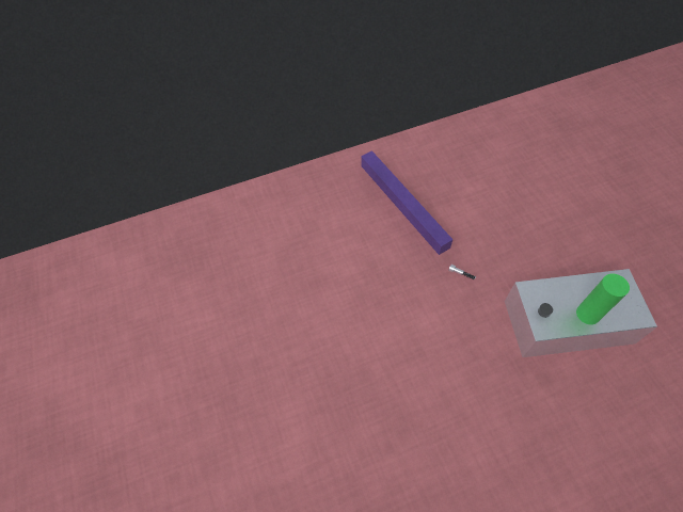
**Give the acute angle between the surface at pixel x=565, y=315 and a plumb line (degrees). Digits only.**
90

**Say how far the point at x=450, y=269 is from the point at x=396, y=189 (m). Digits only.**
0.107

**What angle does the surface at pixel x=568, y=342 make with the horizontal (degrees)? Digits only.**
90

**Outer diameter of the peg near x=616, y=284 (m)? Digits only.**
0.020

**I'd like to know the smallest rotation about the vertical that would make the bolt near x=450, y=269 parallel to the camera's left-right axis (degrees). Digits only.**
29

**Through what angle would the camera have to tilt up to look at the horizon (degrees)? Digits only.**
59

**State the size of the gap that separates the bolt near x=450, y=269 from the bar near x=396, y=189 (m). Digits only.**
0.017

